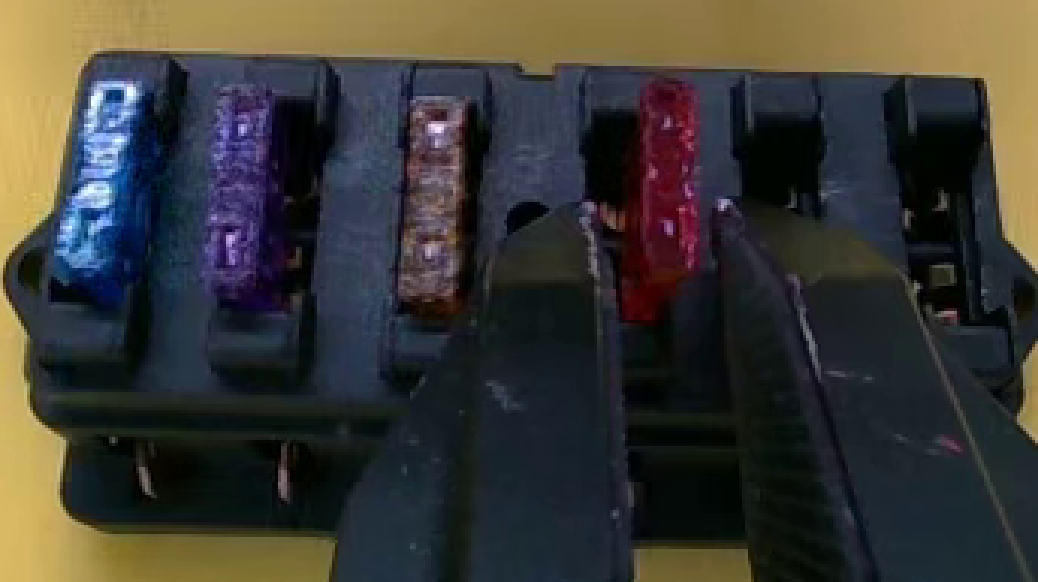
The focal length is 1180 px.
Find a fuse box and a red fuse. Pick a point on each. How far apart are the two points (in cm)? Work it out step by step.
Fuse box: pixel (532, 131), depth ≈ 11.8 cm
Red fuse: pixel (659, 200), depth ≈ 10.8 cm
Gap in the image plane ≈ 1.3 cm
Depth gap = 11.8 - 10.8 = 1.0 cm
Straight-line distance = sqrt(gap in the image plane^2 + depth gap^2) = sqrt(1.3^2 + 1.0^2) = 1.6 cm
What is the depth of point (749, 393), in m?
0.086
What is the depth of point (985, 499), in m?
0.063
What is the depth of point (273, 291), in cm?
10.8
